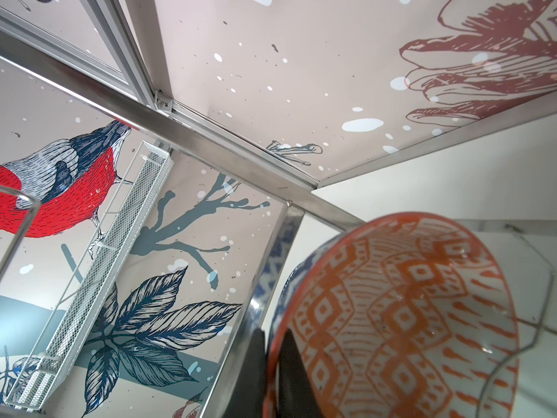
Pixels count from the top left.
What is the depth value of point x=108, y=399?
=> Approx. 49.1 centimetres
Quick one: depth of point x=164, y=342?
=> Approx. 52.4 centimetres
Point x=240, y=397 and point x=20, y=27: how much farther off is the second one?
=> Approx. 38.8 centimetres
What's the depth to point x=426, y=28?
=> Approx. 20.3 centimetres
